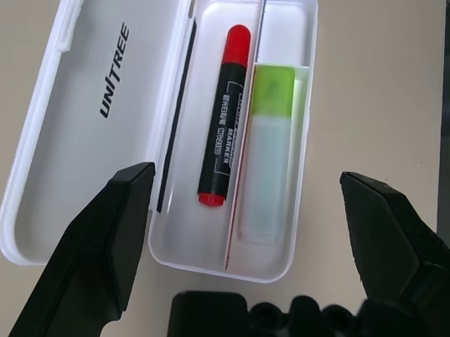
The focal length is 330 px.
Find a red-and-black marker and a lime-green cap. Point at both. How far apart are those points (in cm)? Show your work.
Red-and-black marker: pixel (213, 186), depth ≈ 19.9 cm
Lime-green cap: pixel (274, 80), depth ≈ 21.4 cm
Difference in the image plane ≈ 7.8 cm
Depth difference = 21.4 - 19.9 = 1.5 cm
Straight-line distance = √(difference in the image plane² + depth difference²) = √(7.8² + 1.5²) = 7.9 cm
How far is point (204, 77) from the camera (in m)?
0.231
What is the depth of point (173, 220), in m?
0.207
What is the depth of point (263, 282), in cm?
19.1
